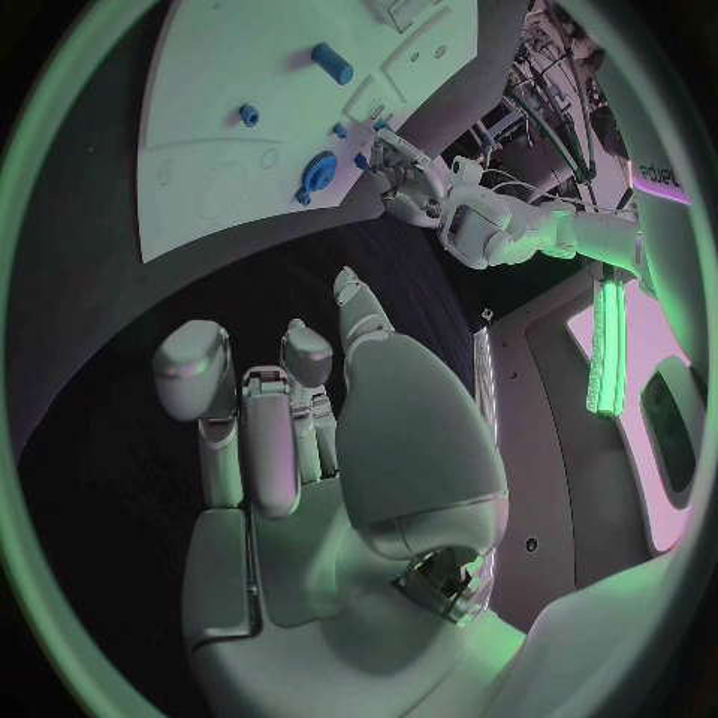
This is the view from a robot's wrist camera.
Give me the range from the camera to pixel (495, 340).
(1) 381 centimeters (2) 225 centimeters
2

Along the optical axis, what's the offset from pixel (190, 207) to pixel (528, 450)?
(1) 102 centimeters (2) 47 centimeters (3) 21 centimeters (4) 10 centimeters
1

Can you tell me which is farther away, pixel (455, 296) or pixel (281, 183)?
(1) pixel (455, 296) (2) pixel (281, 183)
1

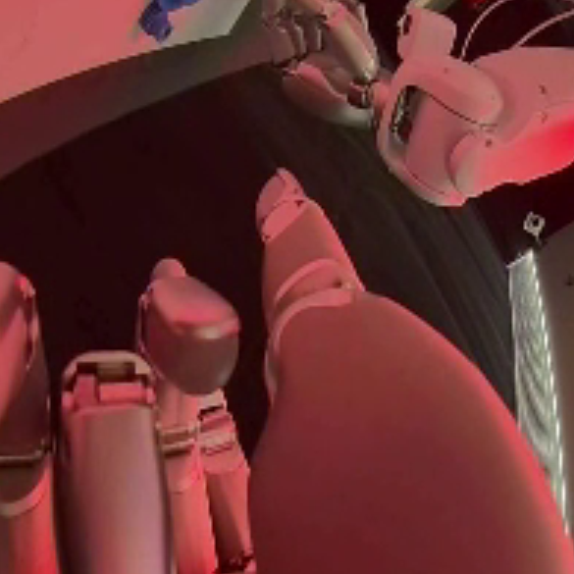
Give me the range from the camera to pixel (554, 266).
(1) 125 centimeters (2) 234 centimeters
2

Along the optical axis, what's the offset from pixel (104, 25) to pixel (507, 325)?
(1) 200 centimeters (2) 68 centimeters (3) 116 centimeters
1

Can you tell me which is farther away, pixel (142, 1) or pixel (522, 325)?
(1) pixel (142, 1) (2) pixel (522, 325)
2

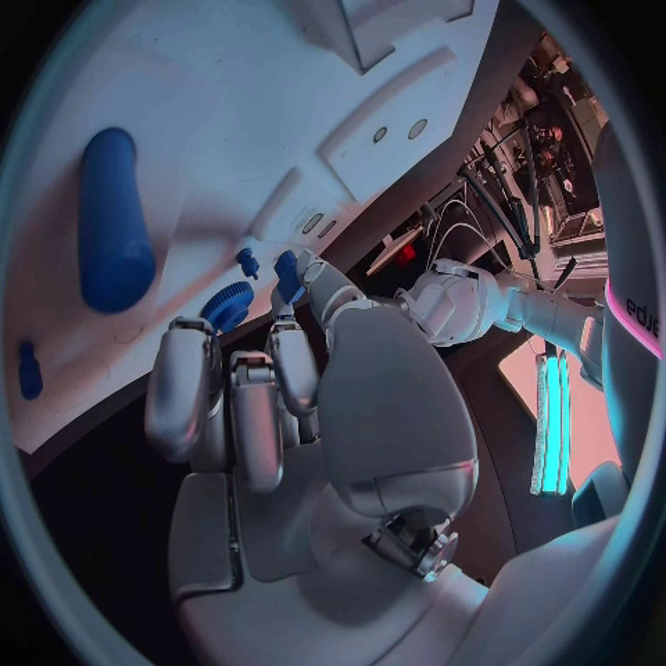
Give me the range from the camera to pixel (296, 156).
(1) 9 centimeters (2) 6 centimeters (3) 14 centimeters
1

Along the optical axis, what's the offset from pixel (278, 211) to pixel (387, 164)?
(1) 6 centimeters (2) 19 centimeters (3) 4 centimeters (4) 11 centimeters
3

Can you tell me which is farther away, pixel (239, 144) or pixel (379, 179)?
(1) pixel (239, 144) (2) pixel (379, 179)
2

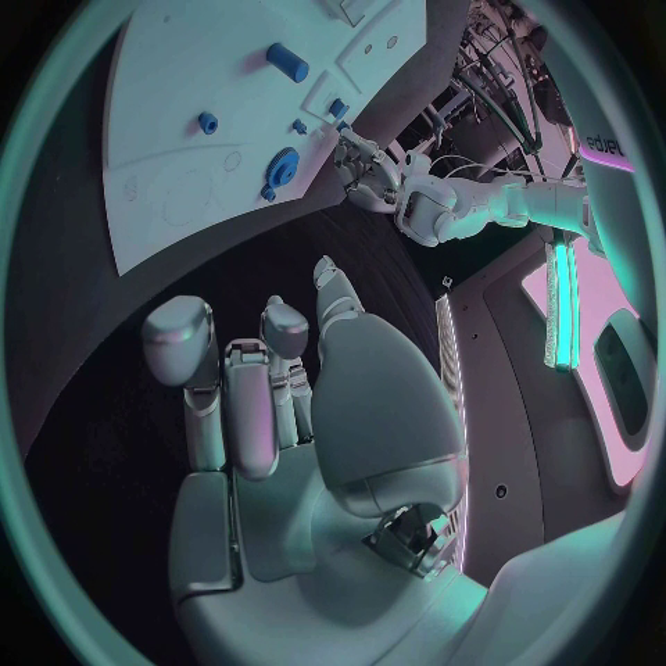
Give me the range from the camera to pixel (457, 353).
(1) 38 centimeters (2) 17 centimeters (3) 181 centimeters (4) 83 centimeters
3

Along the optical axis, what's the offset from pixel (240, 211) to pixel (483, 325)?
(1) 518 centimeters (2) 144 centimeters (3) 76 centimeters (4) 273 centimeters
2

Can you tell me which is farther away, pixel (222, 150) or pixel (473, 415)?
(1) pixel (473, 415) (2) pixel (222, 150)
1

